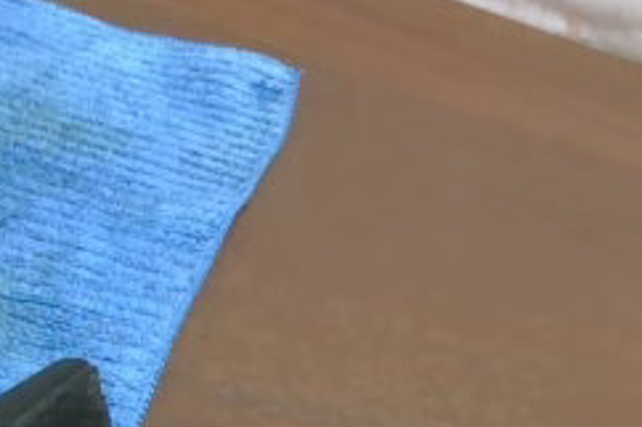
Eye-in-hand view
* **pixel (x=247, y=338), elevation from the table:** 0.0 cm
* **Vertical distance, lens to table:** 24.6 cm
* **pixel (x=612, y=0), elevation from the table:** 3.7 cm
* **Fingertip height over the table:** 17.0 cm
